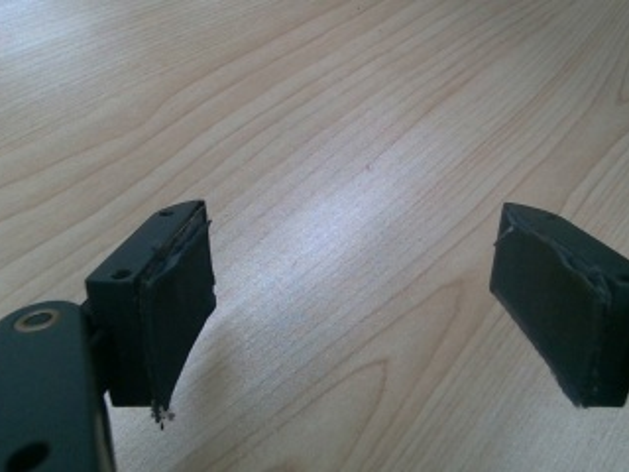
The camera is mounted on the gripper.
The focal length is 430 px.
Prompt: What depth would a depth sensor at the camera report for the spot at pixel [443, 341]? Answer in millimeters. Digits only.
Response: 136

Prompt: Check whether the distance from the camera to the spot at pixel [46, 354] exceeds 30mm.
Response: yep

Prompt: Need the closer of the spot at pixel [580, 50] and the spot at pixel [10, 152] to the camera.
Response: spot at pixel [10, 152]

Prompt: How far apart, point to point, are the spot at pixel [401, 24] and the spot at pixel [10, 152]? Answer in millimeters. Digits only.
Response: 178

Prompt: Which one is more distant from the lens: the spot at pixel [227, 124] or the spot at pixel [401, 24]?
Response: spot at pixel [401, 24]

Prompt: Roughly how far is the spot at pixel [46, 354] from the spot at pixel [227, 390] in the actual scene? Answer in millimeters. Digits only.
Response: 67

